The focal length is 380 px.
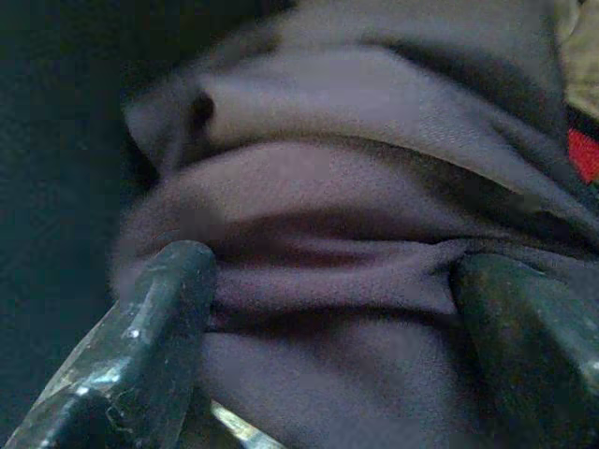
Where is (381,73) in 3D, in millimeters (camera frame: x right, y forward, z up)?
(18, 89, 35)

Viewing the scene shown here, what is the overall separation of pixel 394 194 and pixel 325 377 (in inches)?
1.78

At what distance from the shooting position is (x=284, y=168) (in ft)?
0.292

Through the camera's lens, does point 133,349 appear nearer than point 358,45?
Yes

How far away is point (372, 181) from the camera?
8.6 cm

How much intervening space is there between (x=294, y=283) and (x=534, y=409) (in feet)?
0.173

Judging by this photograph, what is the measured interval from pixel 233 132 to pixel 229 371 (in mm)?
58

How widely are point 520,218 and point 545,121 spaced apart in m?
0.029

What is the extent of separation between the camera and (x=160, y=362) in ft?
0.211

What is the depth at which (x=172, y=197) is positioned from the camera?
101 millimetres

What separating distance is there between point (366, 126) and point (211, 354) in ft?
0.208

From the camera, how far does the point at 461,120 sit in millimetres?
86

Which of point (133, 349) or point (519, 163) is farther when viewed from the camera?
point (519, 163)

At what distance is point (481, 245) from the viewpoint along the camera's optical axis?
95 millimetres

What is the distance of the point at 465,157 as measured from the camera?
0.273ft

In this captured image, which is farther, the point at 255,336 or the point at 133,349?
the point at 255,336

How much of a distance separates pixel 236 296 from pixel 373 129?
51mm

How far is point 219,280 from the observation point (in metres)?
0.097

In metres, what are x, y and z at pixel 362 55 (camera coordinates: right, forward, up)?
(0.014, 0.091, 0.040)

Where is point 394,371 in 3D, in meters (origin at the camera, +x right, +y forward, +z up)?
(0.021, 0.086, -0.034)

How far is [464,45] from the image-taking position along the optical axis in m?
0.093
